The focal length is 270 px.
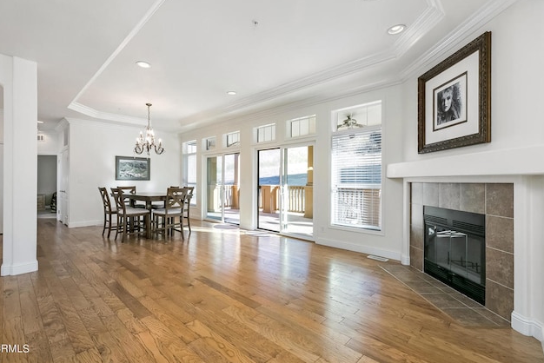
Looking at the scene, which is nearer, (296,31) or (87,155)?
(296,31)

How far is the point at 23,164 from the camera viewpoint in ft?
10.6

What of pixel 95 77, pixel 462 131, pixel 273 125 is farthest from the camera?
pixel 273 125

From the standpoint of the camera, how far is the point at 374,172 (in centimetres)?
429

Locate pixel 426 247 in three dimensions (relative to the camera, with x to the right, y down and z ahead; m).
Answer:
(1.93, 0.83, 3.41)

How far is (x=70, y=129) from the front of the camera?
6.43 meters

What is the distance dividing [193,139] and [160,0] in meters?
5.79

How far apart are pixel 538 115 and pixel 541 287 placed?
4.09 feet

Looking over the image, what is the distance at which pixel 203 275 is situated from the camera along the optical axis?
3207 mm

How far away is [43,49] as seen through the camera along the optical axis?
3.02 m

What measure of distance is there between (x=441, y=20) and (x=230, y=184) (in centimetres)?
562

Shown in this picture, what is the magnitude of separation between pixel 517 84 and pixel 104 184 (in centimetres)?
796

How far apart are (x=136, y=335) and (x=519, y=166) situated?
3.03m

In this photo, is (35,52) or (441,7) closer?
(441,7)

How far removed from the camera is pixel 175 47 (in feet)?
10.8

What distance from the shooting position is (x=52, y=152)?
25.2 feet

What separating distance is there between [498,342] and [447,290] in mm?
932

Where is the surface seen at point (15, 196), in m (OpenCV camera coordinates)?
(-3.03, 0.18, 3.17)

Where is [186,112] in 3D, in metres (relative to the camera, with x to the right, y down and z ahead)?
(-2.09, -1.68, 6.56)

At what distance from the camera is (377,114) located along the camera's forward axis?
14.0 ft

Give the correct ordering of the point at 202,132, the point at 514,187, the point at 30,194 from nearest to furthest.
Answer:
the point at 514,187
the point at 30,194
the point at 202,132

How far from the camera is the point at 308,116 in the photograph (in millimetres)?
5112

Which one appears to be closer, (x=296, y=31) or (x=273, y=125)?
(x=296, y=31)
